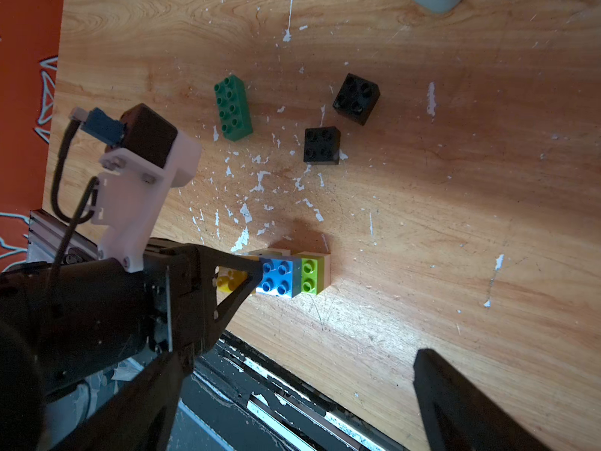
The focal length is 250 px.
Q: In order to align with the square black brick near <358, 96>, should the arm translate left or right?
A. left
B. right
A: B. right
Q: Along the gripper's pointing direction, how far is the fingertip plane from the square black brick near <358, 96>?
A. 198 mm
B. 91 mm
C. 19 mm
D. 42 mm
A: A. 198 mm
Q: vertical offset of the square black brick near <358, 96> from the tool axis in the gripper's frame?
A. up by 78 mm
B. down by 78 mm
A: A. up by 78 mm
